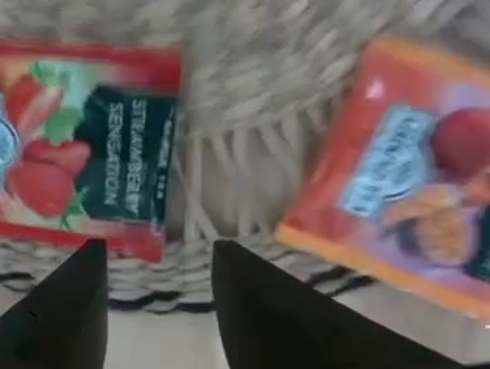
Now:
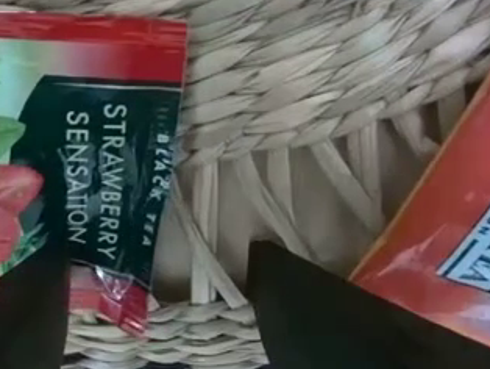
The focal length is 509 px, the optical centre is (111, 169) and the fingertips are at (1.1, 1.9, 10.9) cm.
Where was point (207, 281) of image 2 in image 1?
[195, 223]
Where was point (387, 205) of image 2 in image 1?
[306, 164]
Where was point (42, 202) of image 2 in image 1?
[91, 168]
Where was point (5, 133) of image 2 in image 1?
[71, 118]
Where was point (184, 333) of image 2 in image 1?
[179, 265]
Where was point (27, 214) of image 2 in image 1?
[80, 177]
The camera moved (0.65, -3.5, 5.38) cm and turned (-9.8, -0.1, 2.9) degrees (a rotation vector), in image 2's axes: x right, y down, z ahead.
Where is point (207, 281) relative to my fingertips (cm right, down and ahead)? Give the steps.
Same point in image 1: (195, 223)
Lens distortion: small
Without the rotation = (195, 223) rotated by (9.8, 0.1, -2.9) degrees = (196, 131)
Parallax in y = 131 - 281 = -150 px
Pixels from centre = 131 - 169 = -38 px
Depth = (focal length * move down - pixels from centre * move ahead) / parallax = (509 * (-3.5) - (-38) * 5.38) / (-150) = (-1781.5 - (-204.44)) / (-150) = -1577.06 / (-150) = 10.5 cm
Right of the camera = (x - centre x) * depth / focal length = (207 - 111) * 10.5 / 509 = 2.0 cm
Down from the camera = (y - centre y) * depth / focal length = (281 - 169) * 10.5 / 509 = 2.3 cm
Offset = (right, down, depth) - fingertips = (2.0, 2.3, 10.5) - (1.1, 1.9, 10.9) = (0.9, 0.4, -0.4) cm
Between the fingers? yes
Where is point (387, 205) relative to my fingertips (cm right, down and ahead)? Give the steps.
Same point in image 1: (306, 164)
Lens distortion: small
Without the rotation = (306, 164) rotated by (9.8, 0.1, -2.9) degrees = (308, 66)
Parallax in y = 66 - 205 = -139 px
Pixels from centre = 66 - 169 = -103 px
Depth = (focal length * move down - pixels from centre * move ahead) / parallax = (509 * (-3.5) - (-103) * 5.38) / (-139) = (-1781.5 - (-554.14)) / (-139) = -1227.36 / (-139) = 8.8 cm
Right of the camera = (x - centre x) * depth / focal length = (387 - 111) * 8.8 / 509 = 4.8 cm
Down from the camera = (y - centre y) * depth / focal length = (205 - 169) * 8.8 / 509 = 0.6 cm
Offset = (right, down, depth) - fingertips = (4.8, 0.6, 8.8) - (1.1, 1.9, 10.9) = (3.7, -1.3, -2.1) cm
Between the fingers? no
